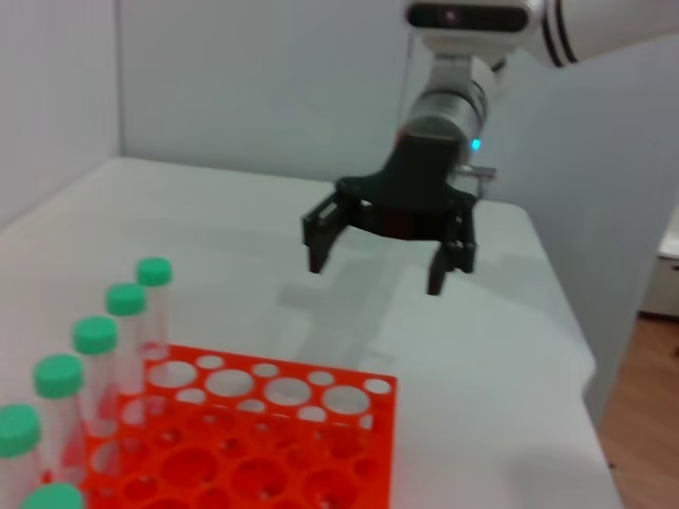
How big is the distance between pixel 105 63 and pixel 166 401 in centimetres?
59.1

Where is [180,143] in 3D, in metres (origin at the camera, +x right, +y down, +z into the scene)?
(-0.207, -0.156, 0.888)

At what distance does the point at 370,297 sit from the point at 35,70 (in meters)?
0.424

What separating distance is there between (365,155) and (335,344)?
405mm

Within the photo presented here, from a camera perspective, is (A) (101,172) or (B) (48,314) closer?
(B) (48,314)

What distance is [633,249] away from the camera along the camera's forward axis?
919mm

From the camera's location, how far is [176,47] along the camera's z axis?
82.8 cm

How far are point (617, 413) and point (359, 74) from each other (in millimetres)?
1065

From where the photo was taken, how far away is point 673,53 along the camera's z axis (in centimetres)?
80.0

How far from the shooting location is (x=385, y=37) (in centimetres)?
79.8

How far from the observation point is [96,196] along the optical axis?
729 millimetres

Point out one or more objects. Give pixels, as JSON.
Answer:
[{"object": "rack", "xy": [265, 425]}]

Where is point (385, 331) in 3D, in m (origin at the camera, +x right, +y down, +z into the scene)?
(0.046, 0.064, 0.554)

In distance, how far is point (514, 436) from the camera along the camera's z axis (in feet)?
1.499

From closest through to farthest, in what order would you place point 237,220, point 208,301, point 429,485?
point 429,485 < point 208,301 < point 237,220

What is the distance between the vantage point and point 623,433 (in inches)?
55.49

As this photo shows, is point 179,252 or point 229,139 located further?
point 229,139

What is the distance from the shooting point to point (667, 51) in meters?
0.799
